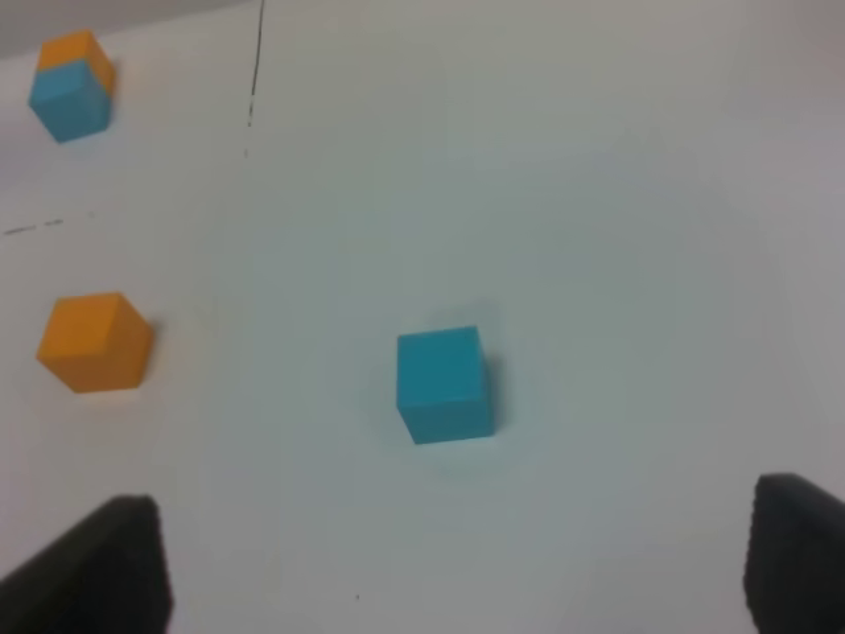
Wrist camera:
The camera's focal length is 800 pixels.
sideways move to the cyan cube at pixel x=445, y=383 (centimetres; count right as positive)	+1.4
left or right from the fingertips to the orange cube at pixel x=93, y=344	left
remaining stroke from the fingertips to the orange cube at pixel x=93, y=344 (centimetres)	29.9
